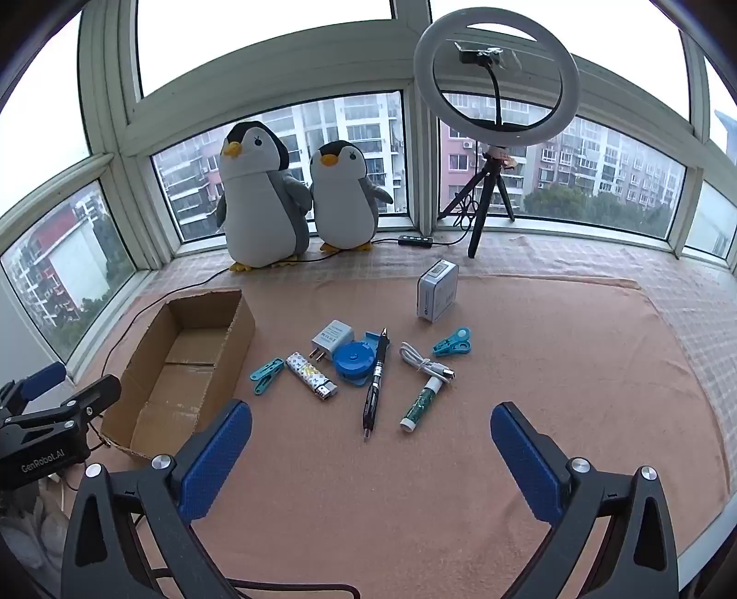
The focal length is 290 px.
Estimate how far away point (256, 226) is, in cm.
48.8
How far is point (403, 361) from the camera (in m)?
0.352
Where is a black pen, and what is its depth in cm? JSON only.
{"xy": [372, 398], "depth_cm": 30.3}
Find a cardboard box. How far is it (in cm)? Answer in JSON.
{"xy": [183, 371], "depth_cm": 36.0}
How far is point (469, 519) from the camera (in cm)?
20.6
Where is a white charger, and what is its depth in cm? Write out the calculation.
Position in the image: (336, 333)
Endpoints: (316, 354), (348, 325)
Span in pixels = √((348 − 316)² + (354 − 325)²) = 43 px
Physical span ≈ 5.7 cm
Depth = focal length × physical span ÷ span in pixels = 290 × 5.7 ÷ 43 = 38.4 cm
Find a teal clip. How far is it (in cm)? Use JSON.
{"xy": [267, 373], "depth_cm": 33.1}
